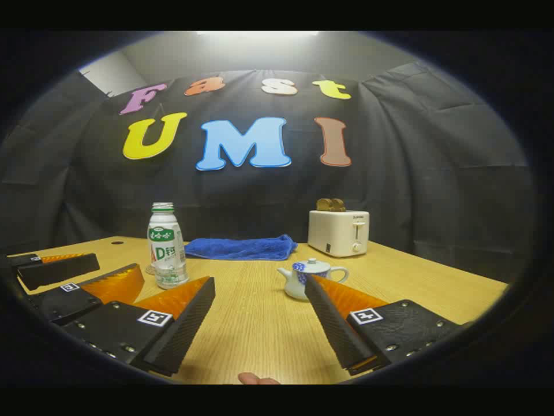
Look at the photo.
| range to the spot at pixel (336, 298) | 10.5 cm. |
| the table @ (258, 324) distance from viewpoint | 19.7 cm. |
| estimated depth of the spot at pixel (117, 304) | 5.5 cm. |
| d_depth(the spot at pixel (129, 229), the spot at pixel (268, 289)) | 33.3 cm. |
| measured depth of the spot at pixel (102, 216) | 61.0 cm. |
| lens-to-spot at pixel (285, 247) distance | 56.7 cm. |
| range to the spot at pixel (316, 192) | 73.1 cm. |
